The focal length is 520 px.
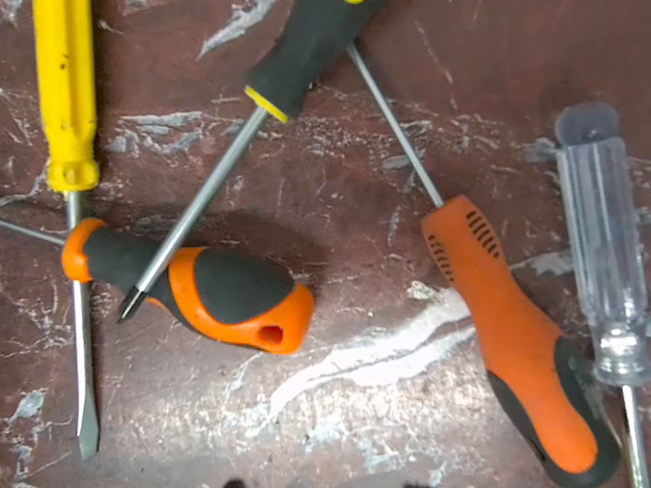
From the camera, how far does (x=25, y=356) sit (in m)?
0.196

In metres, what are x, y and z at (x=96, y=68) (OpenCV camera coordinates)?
(-0.077, -0.055, 0.174)

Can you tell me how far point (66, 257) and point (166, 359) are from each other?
0.158ft

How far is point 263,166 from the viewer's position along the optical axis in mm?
171

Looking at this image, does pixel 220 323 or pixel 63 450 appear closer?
pixel 220 323

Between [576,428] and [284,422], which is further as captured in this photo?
[284,422]

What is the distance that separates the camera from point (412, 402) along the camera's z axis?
6.93 inches

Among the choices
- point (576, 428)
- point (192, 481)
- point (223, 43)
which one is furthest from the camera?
point (192, 481)

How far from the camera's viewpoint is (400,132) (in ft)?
0.508

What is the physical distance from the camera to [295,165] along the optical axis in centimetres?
16.9

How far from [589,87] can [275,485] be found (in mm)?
159

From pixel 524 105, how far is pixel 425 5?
0.041 metres

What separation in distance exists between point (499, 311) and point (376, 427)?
0.196 feet

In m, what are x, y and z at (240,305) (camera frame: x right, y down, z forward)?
(-0.025, 0.016, 0.153)

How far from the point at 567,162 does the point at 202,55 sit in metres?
0.116

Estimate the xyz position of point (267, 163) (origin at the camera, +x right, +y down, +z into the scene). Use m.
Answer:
(-0.019, -0.025, 0.170)

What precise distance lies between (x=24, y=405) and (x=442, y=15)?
19.6 centimetres

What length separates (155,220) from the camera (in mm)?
180

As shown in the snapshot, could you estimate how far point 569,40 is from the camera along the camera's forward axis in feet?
0.491

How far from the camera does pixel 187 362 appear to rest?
0.187m

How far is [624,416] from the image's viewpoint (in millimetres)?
158

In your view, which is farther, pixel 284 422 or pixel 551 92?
pixel 284 422

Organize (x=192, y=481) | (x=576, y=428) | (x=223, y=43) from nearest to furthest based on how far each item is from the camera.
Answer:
(x=576, y=428) < (x=223, y=43) < (x=192, y=481)
